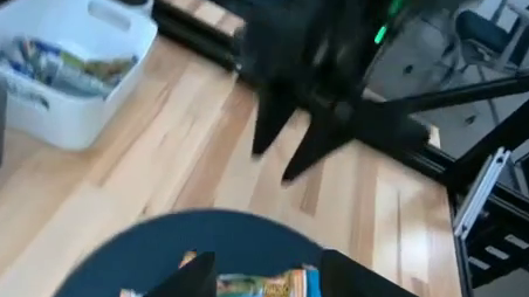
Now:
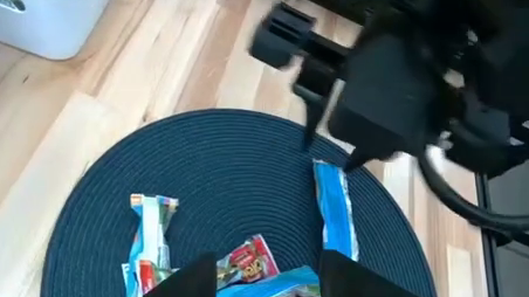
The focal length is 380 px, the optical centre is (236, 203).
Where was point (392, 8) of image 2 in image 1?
moved
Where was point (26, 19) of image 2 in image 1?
[48, 115]
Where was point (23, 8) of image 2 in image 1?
[48, 107]
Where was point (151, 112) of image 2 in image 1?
[151, 207]
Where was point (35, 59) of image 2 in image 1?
[50, 149]
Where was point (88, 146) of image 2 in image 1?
[87, 235]
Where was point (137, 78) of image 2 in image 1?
[142, 173]
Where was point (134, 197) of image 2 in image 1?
[123, 293]
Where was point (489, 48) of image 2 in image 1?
moved
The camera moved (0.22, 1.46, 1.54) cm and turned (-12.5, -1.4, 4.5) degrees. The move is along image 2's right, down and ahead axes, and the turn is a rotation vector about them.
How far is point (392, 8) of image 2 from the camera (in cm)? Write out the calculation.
Match in image 1: it moved, so can't triangulate
Estimated depth ≈ 20.5 cm
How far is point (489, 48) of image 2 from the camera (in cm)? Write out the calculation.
Match in image 1: it moved, so can't triangulate
Estimated depth ≈ 14.5 cm
